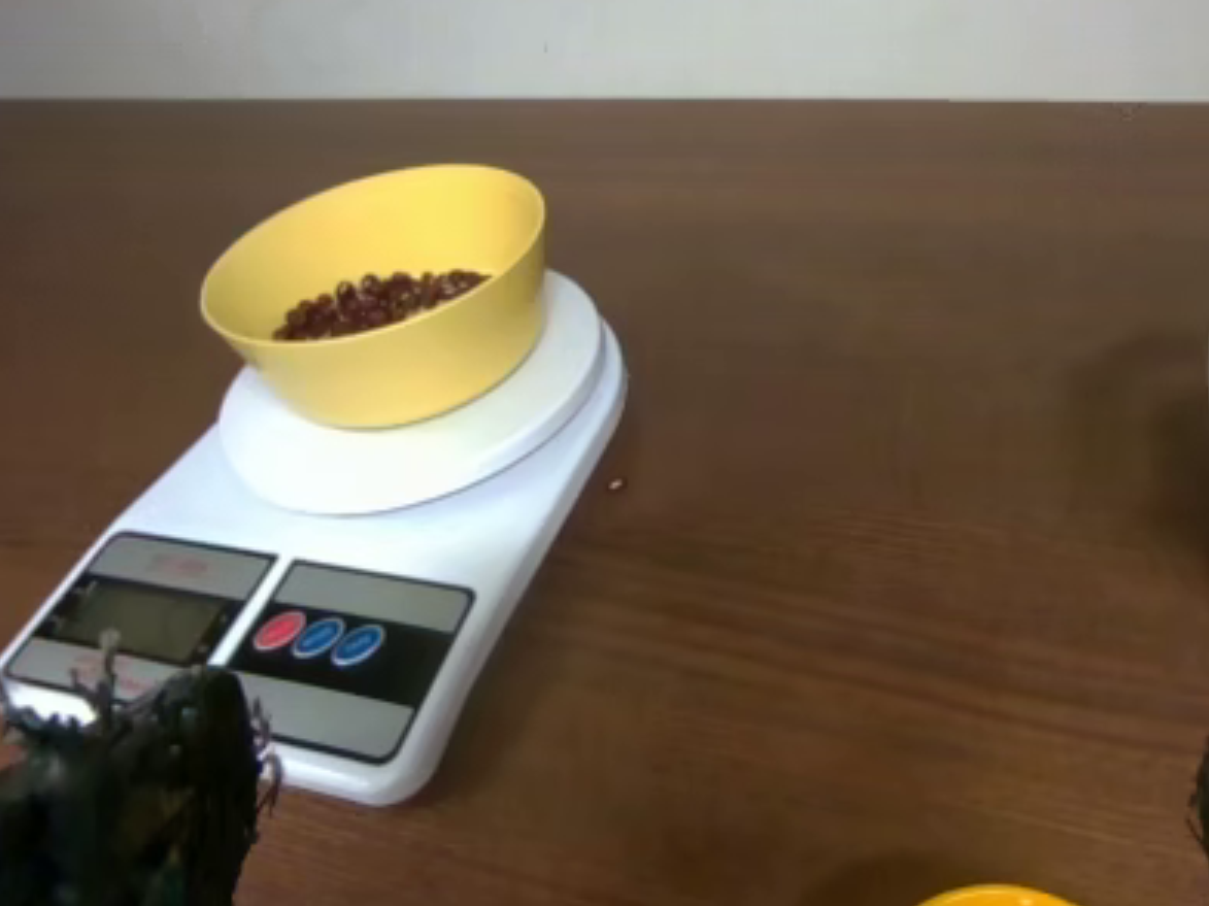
Looking at a transparency of this image from its reverse side, is the white scale at x=313, y=564 to the right or left?
a. left b. right

b

Say the white scale at x=313, y=564 is blown leftward. Does it drift toward the edge or the middle of the image?
a. the middle b. the edge

b

